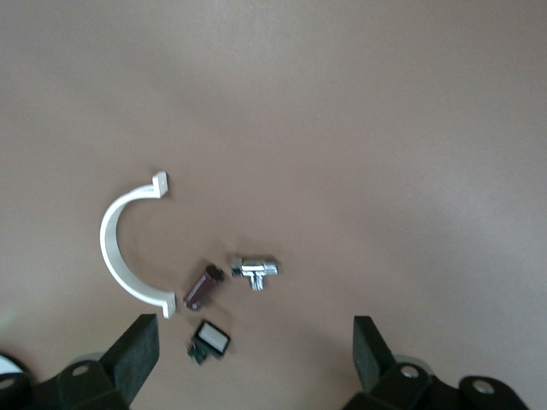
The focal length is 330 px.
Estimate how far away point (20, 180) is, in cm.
45.0
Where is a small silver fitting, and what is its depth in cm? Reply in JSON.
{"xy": [253, 269], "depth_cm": 41.9}
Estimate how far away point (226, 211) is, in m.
0.42
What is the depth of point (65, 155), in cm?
43.1
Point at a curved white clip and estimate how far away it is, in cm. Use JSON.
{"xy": [150, 295], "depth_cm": 45.8}
